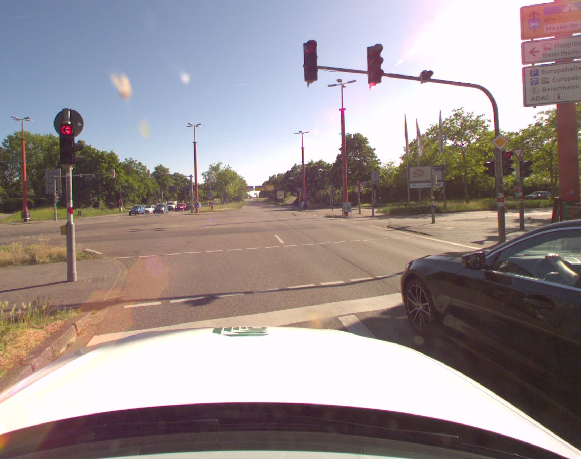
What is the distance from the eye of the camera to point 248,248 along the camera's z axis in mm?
11229

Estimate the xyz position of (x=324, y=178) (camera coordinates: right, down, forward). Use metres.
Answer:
(6.74, -11.01, 73.60)

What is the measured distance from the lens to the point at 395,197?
69.8m

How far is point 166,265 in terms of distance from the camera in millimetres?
8099

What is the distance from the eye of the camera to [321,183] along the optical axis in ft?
247

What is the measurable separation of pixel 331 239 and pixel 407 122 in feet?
89.6

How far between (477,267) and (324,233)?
12.8 m

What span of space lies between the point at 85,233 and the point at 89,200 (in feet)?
161

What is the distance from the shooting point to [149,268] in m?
7.76

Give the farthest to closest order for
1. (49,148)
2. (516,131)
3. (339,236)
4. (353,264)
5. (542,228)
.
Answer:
1. (49,148)
2. (516,131)
3. (339,236)
4. (353,264)
5. (542,228)

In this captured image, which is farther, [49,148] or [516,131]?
[49,148]

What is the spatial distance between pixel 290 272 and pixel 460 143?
39.1 meters

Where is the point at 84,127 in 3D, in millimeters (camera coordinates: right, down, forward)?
(-4336, -2094, 6257)

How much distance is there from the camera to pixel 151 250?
10634 millimetres

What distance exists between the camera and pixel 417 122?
3867cm

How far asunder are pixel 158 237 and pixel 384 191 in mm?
61382

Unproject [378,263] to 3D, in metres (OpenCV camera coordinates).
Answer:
(2.02, 0.79, 8.61)

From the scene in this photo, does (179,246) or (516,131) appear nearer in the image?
(179,246)

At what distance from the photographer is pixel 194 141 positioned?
45.7 metres

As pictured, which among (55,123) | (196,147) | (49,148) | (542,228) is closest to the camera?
(542,228)

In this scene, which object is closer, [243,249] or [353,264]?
[353,264]

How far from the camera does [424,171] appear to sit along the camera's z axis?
3648cm

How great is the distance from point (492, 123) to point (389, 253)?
3324 cm
